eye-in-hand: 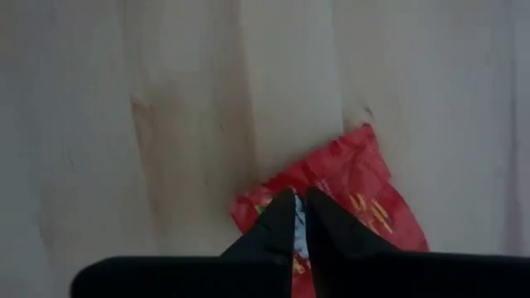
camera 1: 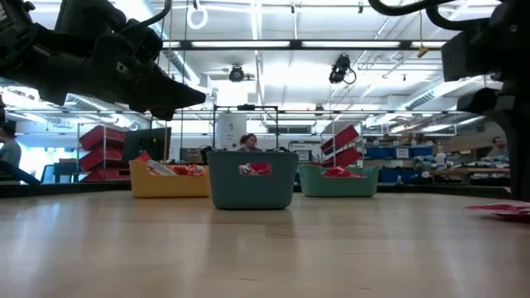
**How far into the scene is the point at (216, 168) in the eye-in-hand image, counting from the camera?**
5 inches

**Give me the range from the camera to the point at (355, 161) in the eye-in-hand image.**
5 inches

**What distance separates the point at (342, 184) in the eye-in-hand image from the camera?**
4 inches

